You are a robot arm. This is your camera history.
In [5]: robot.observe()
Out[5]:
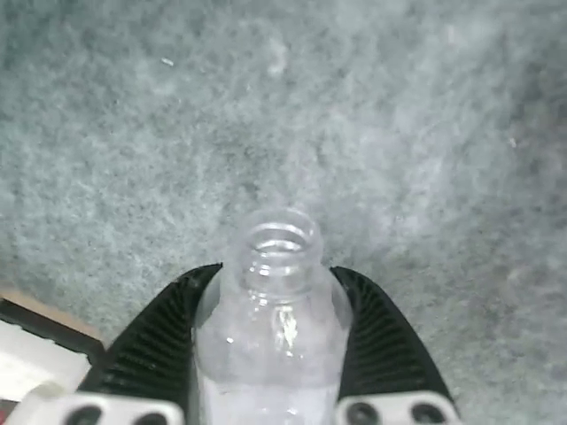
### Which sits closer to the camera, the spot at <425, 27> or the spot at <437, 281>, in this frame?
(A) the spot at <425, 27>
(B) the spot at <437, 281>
A

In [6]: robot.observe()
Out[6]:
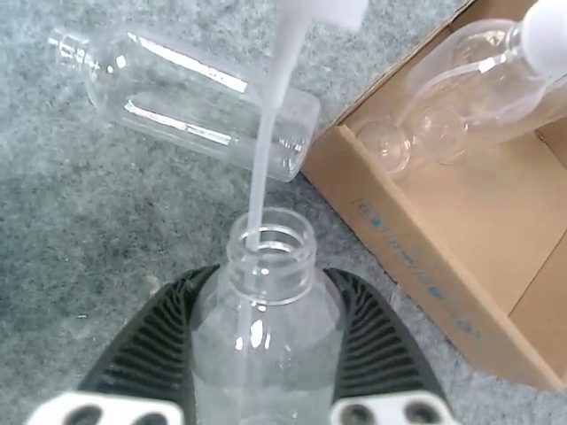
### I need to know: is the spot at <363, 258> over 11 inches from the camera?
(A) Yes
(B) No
B

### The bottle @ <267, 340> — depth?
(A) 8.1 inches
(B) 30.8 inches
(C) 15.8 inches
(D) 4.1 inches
D

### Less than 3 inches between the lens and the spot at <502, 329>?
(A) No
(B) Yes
A

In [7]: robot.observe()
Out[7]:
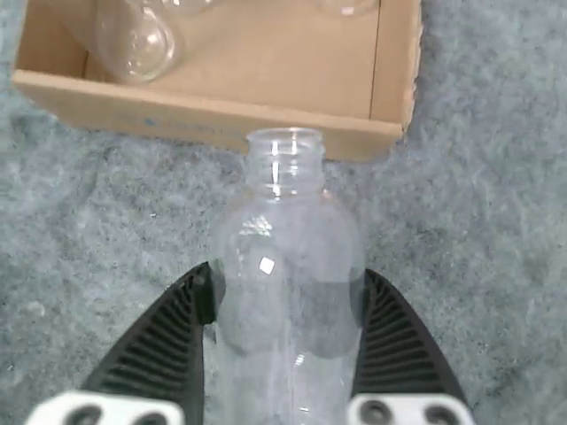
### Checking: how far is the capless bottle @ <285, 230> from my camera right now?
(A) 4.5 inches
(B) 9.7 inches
A

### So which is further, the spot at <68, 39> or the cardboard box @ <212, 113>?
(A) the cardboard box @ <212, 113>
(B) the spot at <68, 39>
B

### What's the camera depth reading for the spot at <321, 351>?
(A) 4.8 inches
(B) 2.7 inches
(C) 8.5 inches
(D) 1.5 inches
A

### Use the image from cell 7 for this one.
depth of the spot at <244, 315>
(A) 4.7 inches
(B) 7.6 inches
A

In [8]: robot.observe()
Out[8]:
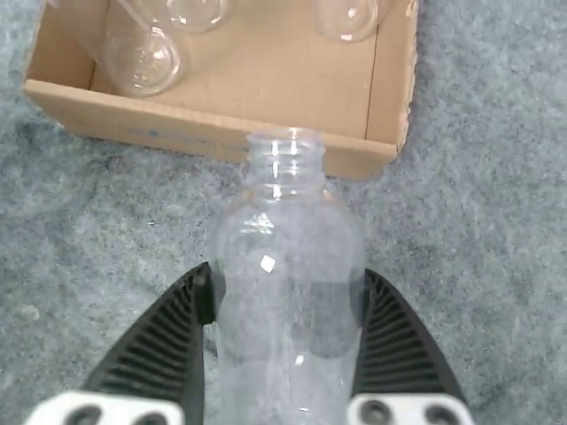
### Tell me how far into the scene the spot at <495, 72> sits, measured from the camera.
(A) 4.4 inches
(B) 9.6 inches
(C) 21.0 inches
B

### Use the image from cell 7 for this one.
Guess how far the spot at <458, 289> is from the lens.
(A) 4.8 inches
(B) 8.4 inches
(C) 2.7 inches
B

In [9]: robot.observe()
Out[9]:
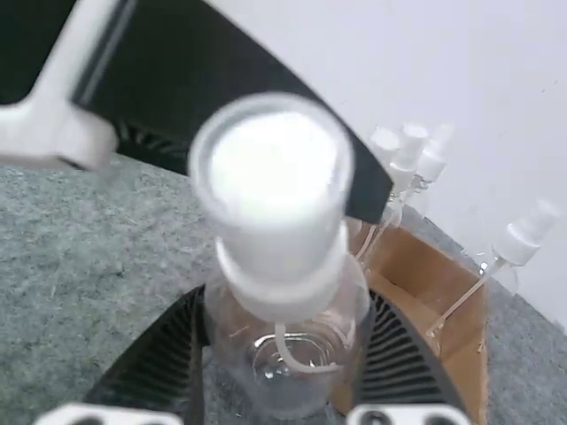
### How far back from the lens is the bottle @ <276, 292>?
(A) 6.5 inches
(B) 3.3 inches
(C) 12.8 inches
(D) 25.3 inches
B

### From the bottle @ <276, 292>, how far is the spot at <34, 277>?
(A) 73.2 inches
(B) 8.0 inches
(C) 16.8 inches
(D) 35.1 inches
B

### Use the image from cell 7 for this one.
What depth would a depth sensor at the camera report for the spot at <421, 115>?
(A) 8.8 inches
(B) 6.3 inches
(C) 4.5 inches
A

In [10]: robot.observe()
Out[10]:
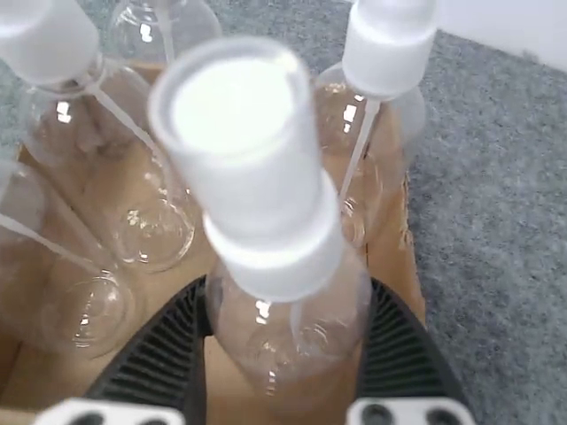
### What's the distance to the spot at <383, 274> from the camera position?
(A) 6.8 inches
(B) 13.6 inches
A

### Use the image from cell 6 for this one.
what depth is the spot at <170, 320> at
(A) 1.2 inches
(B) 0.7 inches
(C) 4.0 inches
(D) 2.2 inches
C

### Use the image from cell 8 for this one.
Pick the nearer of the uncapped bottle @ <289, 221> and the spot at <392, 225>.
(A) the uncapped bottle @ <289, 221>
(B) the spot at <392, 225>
A

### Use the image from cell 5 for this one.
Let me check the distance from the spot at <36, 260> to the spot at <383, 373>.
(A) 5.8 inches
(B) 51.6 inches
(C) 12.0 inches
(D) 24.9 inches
A

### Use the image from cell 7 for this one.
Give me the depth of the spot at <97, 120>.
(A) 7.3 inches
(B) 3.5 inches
A

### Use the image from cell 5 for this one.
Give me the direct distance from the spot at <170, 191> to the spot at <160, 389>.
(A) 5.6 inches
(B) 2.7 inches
B

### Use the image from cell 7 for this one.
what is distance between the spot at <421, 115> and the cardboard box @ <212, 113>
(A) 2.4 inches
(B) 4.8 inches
B

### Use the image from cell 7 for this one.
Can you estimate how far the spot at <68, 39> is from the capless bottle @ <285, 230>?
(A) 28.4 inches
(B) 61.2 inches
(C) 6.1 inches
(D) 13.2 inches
C

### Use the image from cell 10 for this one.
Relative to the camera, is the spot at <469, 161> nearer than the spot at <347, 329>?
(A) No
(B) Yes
A

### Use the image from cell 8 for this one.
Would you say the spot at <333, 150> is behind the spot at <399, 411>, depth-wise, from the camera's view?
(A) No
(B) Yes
B

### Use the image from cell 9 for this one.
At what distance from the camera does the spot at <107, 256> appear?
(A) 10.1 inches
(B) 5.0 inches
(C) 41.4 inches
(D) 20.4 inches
A

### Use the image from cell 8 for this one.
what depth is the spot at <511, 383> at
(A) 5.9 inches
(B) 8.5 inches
B

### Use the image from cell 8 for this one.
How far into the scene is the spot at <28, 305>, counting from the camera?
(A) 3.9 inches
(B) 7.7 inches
B

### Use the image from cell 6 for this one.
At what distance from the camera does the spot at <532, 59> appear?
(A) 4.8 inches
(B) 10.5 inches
A

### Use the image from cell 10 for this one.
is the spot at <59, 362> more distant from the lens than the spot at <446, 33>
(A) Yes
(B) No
B

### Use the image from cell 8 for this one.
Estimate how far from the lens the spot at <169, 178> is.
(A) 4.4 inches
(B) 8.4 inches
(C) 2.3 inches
B

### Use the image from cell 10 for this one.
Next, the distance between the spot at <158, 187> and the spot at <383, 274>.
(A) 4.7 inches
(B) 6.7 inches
A

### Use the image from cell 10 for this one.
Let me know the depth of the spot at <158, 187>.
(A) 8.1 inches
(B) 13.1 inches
A

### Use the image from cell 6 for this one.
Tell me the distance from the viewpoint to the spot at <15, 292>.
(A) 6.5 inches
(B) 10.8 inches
A

